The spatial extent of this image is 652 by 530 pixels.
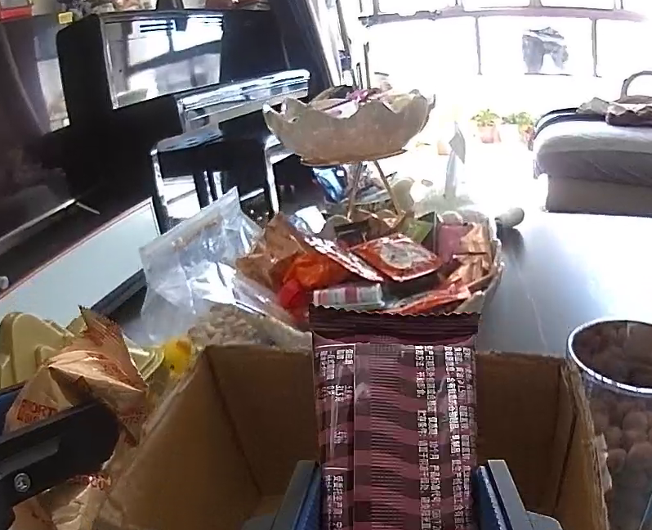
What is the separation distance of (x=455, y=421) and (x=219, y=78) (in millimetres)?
2498

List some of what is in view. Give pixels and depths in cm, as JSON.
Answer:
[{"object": "long maroon striped snack pack", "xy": [398, 496], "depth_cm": 10.3}]

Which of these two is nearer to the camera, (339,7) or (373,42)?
(339,7)

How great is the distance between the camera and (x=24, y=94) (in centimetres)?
152.0

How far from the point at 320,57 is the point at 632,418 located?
256.9 centimetres

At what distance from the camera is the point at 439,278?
1.642 feet

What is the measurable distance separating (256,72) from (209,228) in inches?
89.91

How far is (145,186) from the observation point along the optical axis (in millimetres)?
1704

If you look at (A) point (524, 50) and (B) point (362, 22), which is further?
(B) point (362, 22)

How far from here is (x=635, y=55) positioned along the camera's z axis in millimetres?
3114

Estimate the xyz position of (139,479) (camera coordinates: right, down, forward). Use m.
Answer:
(-0.105, 0.110, 0.241)

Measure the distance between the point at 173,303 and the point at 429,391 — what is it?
1.441 feet

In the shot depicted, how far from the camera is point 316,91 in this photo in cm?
257.3

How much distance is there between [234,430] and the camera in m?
0.34

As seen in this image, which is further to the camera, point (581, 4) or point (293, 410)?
point (581, 4)

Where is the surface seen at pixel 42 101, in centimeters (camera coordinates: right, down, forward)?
(-107.5, -64.3, 161.5)

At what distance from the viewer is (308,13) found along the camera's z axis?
2.44 metres

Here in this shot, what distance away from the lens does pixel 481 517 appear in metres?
0.10
